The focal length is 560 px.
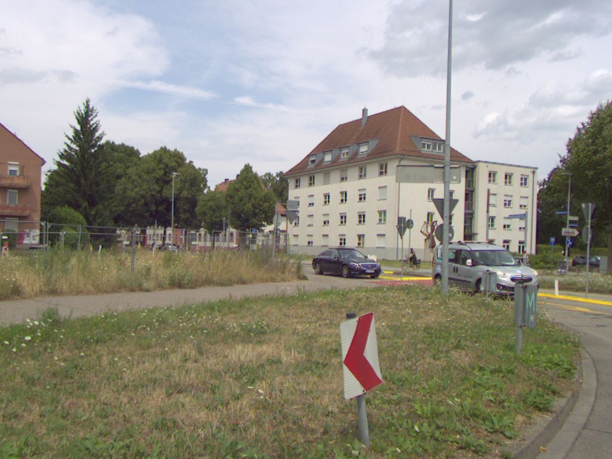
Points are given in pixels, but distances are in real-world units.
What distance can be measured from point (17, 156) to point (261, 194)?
28074mm

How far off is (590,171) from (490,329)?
36525mm

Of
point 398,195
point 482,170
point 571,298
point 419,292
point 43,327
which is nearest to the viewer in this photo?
point 43,327

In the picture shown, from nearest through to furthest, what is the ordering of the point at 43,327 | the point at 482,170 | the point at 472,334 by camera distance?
the point at 43,327, the point at 472,334, the point at 482,170

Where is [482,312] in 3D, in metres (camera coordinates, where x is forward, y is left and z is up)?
(12.41, -3.60, -1.67)

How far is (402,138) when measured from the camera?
6714 cm

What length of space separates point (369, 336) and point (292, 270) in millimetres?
16085

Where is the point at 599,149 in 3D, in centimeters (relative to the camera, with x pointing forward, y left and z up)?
(4194, -1953, 514)

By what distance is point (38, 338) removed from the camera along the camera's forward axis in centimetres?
747

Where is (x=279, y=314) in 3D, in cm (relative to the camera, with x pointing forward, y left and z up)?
(1122, 55, -163)

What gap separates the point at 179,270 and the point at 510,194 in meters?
64.6

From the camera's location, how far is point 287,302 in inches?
526

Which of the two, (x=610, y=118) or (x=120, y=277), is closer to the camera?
(x=120, y=277)

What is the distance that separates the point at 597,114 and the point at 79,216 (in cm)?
4987

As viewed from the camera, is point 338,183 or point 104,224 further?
point 338,183

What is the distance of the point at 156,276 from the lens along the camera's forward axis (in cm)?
1750

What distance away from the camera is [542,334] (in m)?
9.10

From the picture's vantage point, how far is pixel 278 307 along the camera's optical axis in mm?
12586

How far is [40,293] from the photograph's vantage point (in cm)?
1370

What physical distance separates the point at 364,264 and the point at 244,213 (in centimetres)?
3944

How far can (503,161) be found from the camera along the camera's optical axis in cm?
7457

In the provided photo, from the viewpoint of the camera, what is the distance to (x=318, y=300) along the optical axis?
14.5 m

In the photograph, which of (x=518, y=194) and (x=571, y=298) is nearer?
(x=571, y=298)
